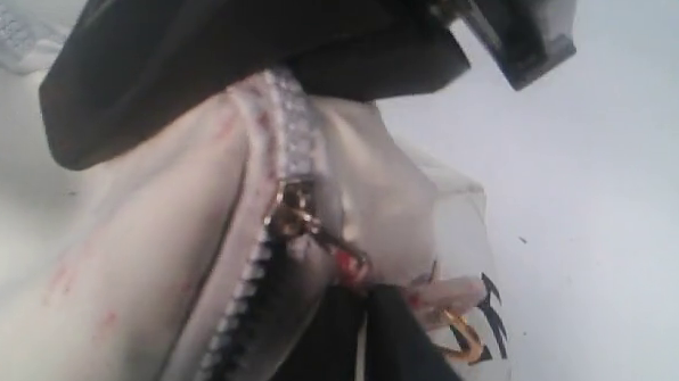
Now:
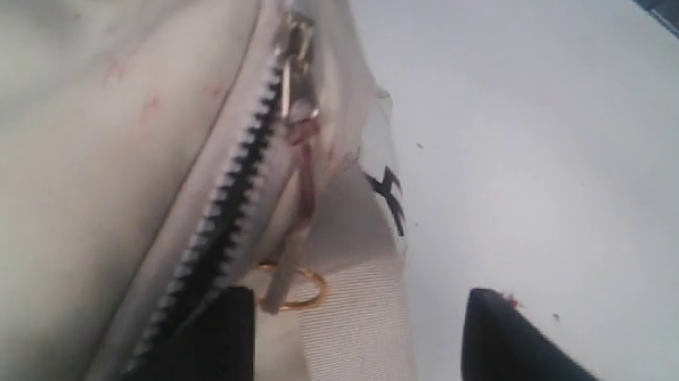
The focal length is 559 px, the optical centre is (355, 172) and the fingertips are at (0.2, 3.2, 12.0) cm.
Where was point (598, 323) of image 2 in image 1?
out of view
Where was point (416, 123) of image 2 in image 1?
[517, 214]
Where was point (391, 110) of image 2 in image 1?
[485, 206]
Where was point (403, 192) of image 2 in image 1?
[503, 302]
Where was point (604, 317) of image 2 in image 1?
out of view
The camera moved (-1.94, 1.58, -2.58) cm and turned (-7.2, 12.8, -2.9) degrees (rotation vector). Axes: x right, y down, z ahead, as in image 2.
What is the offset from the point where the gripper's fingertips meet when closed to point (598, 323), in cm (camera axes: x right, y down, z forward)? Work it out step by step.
In image 1: out of view, so can't triangulate
Estimated depth ≈ 32.5 cm
Right of the camera ≈ 13.9 cm
Down from the camera ≈ 8.7 cm
Offset = (right, down, depth) - fingertips = (13.9, 8.7, 32.5) - (0.2, 3.2, 12.0) = (13.7, 5.5, 20.5) cm
Would closing now pinch that exact spot? no
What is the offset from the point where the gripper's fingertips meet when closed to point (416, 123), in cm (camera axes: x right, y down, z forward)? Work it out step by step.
In image 1: (517, 214)
Lens distortion: small
Corrected for the turn = (517, 214) rotated by (7.2, -12.8, 2.9) degrees = (387, 148)
Shift in x = 387 - 416 = -29 px
Pixels from centre = 387 - 355 = 32 px
Depth = (focal length × move right - pixels from centre × move ahead) / shift = (559 × (-1.94) - 32 × (-2.58)) / (-29) = (-1084.46 - (-82.56)) / (-29) = -1001.9 / (-29) = 34.5 cm
Right of the camera = (x - centre x) × depth / focal length = (416 - 355) × 34.5 / 559 = 3.8 cm
Down from the camera = (y - centre y) × depth / focal length = (123 - 172) × 34.5 / 559 = -3.0 cm
Offset = (right, down, depth) - fingertips = (3.8, -3.0, 34.5) - (0.2, 3.2, 12.0) = (3.6, -6.2, 22.5) cm
Would closing now pinch that exact spot? no
